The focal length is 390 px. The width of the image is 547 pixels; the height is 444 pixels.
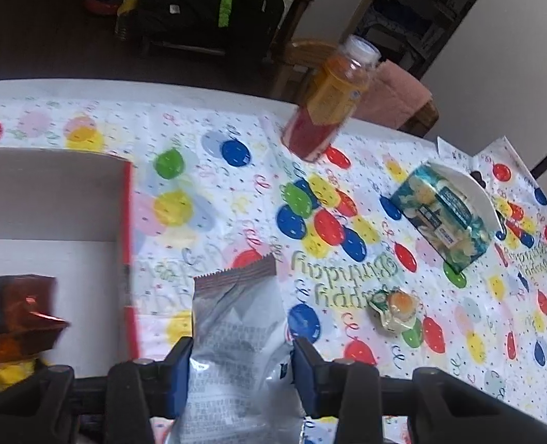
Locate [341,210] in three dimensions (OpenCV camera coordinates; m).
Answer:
(0.089, -0.016, 0.503)

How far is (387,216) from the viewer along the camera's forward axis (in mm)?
537

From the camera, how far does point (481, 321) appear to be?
490 mm

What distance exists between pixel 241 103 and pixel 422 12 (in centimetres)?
352.8

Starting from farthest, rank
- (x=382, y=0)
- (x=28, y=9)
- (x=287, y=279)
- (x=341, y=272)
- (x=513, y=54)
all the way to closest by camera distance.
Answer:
(x=382, y=0) > (x=28, y=9) > (x=513, y=54) > (x=341, y=272) > (x=287, y=279)

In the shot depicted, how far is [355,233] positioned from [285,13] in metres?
1.738

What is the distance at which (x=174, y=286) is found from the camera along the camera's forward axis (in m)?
0.340

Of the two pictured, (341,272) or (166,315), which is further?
(341,272)

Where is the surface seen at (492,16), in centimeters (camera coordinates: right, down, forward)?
(69.9, -66.4, 94.7)

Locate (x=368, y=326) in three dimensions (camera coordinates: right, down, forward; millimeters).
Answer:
(105, 112, 402)

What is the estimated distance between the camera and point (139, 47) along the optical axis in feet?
6.016

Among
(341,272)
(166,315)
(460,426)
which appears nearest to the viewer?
(460,426)

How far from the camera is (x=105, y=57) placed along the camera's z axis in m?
1.718

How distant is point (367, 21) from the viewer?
121.10 inches

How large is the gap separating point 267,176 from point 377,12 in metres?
3.487

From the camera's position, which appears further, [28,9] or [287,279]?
[28,9]

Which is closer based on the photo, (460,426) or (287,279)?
(460,426)

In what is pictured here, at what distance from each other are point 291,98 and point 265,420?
883mm

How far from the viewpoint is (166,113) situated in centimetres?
48.4

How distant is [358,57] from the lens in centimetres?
43.7

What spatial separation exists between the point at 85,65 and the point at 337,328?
1.819 meters

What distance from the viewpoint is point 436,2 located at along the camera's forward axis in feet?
9.058

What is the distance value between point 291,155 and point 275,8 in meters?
1.482
